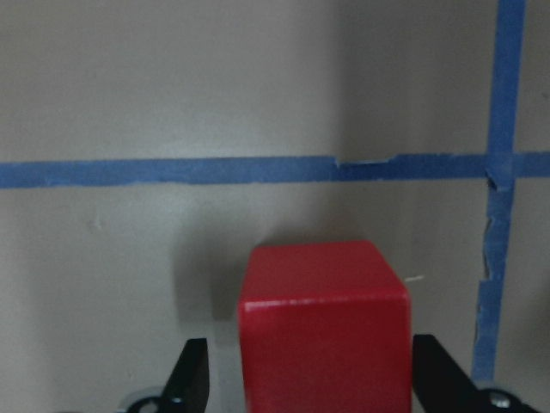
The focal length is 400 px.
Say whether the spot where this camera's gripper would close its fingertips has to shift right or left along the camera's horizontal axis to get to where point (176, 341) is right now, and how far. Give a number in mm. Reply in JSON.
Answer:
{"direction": "left", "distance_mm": 55}

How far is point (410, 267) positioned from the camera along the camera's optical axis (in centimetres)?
16.1

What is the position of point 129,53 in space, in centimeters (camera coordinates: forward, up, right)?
(14.4, 5.5, -5.4)

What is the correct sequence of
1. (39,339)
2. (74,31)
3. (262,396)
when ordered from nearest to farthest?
1. (262,396)
2. (74,31)
3. (39,339)

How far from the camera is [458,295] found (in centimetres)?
16.4

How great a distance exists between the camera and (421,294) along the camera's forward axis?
0.164 metres

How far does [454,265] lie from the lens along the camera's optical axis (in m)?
0.161

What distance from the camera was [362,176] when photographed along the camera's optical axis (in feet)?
0.503

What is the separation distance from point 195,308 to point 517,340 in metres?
0.137

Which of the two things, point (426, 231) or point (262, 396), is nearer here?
point (262, 396)

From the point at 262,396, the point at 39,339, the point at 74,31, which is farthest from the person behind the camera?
the point at 39,339

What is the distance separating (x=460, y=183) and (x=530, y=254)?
4.3 cm

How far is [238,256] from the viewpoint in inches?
6.31

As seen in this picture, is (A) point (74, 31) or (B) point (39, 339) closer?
(A) point (74, 31)

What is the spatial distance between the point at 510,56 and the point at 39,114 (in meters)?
0.175

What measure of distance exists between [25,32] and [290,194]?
0.112 meters

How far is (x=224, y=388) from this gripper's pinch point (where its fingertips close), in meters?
0.043

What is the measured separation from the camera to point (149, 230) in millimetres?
158

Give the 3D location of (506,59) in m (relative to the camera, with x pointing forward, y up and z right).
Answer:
(0.144, 0.053, 0.083)

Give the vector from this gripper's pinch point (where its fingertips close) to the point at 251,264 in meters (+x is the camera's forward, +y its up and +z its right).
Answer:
(-0.019, 0.038, -0.022)

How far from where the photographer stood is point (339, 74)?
145mm

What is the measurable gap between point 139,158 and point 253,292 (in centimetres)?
7.2

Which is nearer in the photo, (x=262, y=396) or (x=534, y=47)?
(x=262, y=396)

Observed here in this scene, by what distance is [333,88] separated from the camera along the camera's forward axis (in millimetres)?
146

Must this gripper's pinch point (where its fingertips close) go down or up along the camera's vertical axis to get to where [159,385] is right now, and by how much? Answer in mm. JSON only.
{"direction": "down", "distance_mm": 19}

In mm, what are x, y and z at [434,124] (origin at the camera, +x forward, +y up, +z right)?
(149, 31, 58)

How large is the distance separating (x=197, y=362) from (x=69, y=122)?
9.9cm
